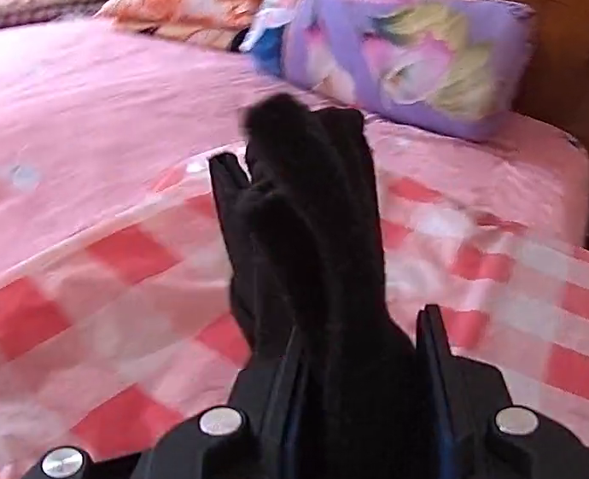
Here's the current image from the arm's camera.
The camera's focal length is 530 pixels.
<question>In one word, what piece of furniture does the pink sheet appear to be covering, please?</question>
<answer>Bed</answer>
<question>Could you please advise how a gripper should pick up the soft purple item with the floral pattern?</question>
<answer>Gently pinch the fabric and lift.</answer>
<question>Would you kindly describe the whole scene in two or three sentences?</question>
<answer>A black gripper reaches in from the bottom of the view, with a dark, fabric-like object with finger-like parts between its jaws. Below it is a red-and-white checked cloth, lying on a pink sheet that appears to cover a bed. At the back are a soft purple item with a floral pattern and an orange patterned item.</answer>
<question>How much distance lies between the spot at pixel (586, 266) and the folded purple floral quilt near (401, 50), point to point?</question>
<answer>roughly 31.1 inches</answer>
